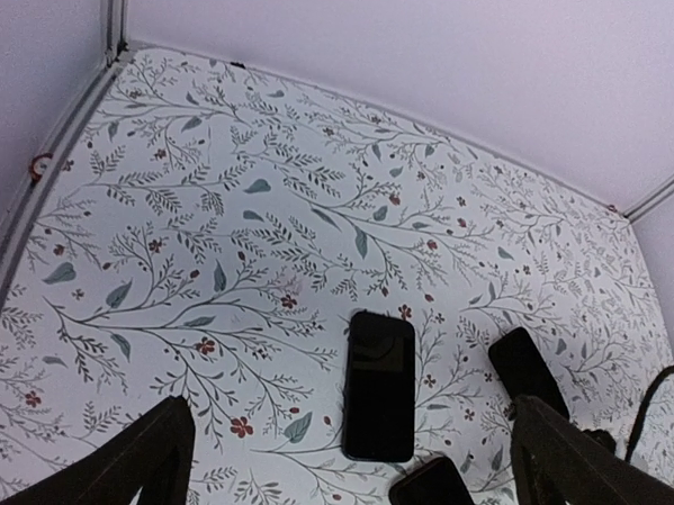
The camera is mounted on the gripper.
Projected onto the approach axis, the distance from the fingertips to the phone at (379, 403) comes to 17 cm.
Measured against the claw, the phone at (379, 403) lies right.
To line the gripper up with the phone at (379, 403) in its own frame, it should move 3 cm to the right and 20 cm down.
